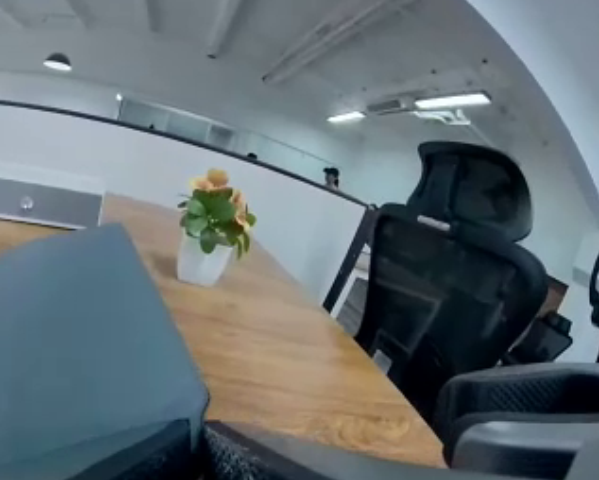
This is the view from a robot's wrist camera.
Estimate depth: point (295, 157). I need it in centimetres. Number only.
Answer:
588.0
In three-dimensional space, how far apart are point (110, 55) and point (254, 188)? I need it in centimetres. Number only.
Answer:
528.4
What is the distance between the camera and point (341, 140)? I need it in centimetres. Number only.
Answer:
609.8
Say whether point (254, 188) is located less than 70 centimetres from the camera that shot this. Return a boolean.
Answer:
false
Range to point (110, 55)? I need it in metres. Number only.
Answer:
3.999
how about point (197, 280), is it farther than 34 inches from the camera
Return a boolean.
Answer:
false
